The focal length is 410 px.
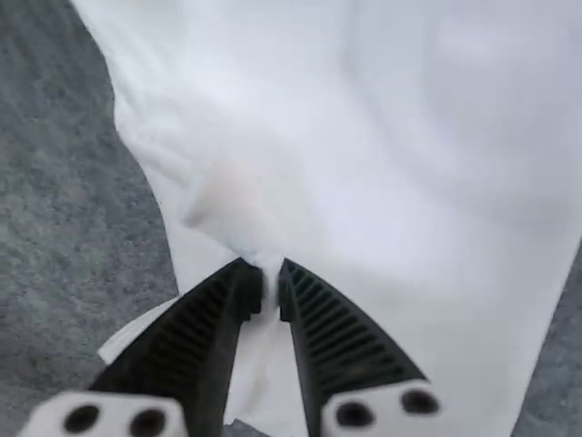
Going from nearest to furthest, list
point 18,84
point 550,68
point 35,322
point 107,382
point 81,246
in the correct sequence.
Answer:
point 107,382
point 550,68
point 18,84
point 81,246
point 35,322

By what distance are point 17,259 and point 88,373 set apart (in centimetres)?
6.8

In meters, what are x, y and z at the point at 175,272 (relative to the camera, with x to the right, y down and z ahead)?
(-0.044, 0.024, 0.166)

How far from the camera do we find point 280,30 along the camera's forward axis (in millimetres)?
117

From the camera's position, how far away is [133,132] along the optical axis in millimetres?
136

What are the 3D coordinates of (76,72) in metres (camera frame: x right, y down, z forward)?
(-0.067, -0.045, 0.134)

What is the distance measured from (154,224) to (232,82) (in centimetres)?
6.5

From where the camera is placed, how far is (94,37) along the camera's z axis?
0.127 m

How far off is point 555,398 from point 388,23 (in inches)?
6.47

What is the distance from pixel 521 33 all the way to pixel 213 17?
0.084 meters

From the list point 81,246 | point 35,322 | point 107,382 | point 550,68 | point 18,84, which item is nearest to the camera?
point 107,382

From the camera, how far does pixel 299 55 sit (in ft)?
0.390

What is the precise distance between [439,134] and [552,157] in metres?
0.034

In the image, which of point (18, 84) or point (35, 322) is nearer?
point (18, 84)

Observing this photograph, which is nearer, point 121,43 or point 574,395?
point 121,43

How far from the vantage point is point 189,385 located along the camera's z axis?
0.272ft

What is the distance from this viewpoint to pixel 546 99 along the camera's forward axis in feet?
0.381

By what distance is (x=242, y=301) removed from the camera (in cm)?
12.0

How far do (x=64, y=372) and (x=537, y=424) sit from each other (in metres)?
0.223

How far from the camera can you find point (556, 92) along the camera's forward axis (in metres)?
0.115

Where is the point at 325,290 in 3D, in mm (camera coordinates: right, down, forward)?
(11, 21, 113)

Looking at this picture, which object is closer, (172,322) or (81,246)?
(172,322)

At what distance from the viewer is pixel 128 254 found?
167 mm
